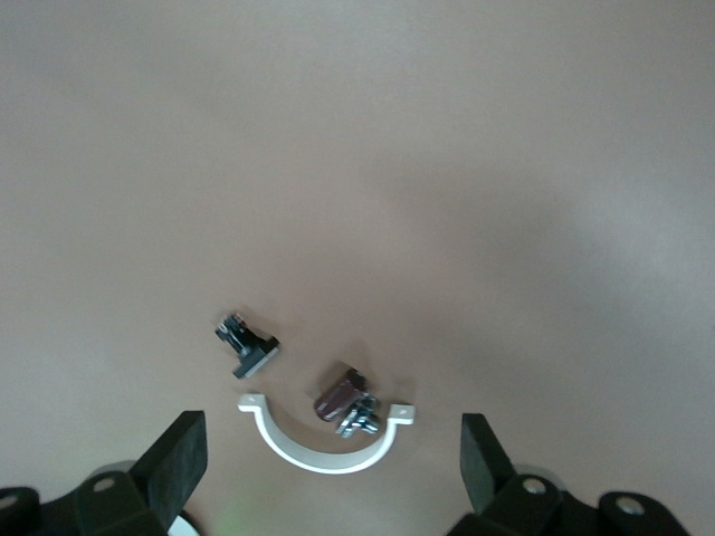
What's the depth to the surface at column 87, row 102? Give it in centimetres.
around 41.3 cm

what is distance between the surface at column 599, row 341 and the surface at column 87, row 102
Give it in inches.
around 21.8 in

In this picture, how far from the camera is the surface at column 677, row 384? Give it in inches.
around 17.1 in

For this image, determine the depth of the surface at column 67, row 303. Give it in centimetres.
around 50.1 cm

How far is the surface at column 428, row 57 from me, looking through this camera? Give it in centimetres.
around 36.1 cm

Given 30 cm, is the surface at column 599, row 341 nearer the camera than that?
nope

